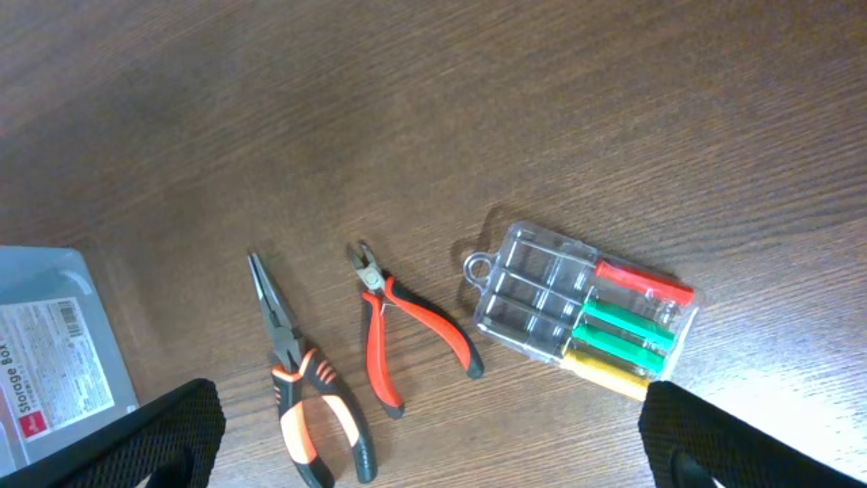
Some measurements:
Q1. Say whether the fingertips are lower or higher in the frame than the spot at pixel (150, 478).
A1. Higher.

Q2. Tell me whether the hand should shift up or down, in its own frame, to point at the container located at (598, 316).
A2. down

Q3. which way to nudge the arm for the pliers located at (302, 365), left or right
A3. left

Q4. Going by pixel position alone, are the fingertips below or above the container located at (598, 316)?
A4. Below.

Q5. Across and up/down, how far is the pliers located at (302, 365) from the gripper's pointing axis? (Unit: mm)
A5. left 83, down 119

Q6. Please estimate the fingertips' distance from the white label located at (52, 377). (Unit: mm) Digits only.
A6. 288

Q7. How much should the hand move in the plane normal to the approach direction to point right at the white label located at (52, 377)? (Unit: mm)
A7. left 229, down 113

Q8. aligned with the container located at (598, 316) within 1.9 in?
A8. No.

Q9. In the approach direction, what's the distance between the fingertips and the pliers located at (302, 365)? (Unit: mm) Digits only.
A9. 153

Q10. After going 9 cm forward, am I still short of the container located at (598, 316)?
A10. Yes.

